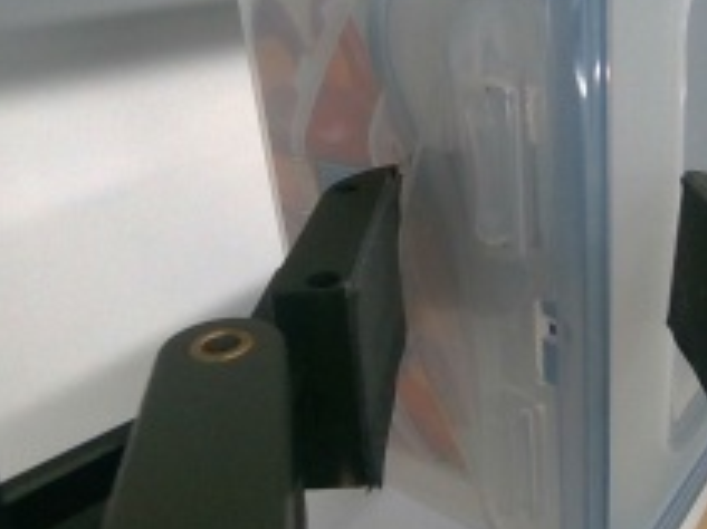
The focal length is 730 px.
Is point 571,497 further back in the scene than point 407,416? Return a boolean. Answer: False
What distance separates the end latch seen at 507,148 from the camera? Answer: 4.0 inches
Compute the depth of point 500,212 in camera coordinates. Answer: 4.2 inches
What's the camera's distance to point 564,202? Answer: 3.8 inches
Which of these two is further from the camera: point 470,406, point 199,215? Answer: Point 199,215
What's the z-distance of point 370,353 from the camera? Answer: 3.5 inches
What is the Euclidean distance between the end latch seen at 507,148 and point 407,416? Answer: 2.7 inches
